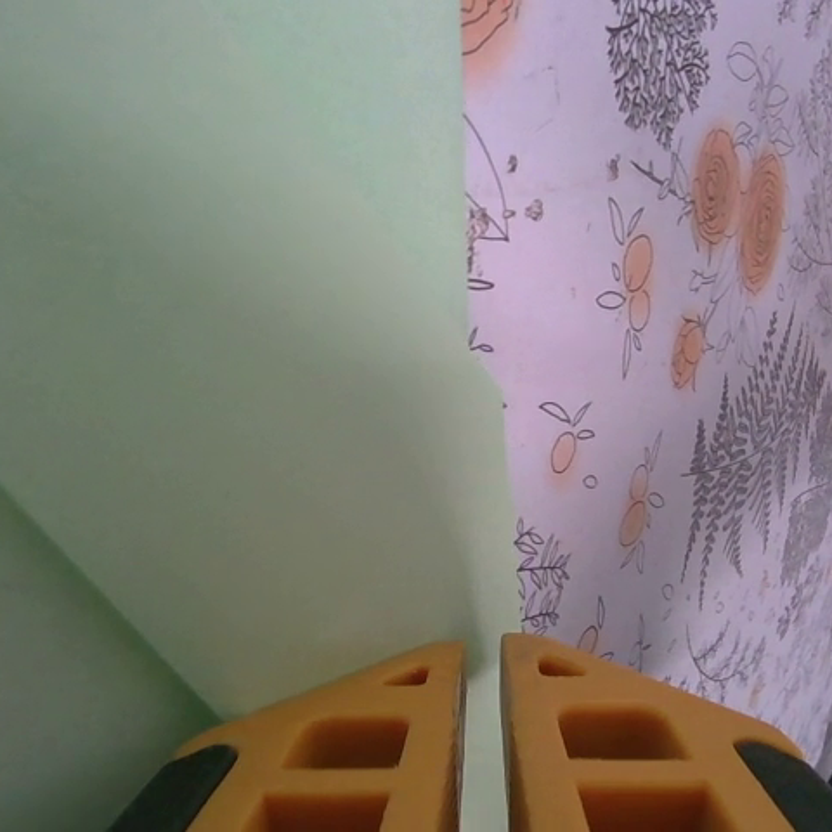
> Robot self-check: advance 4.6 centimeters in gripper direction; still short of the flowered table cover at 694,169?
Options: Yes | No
Yes
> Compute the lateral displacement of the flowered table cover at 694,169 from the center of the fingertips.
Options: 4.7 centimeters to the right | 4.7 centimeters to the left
4.7 centimeters to the right
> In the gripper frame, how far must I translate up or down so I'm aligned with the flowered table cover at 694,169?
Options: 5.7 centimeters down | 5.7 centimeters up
5.7 centimeters up
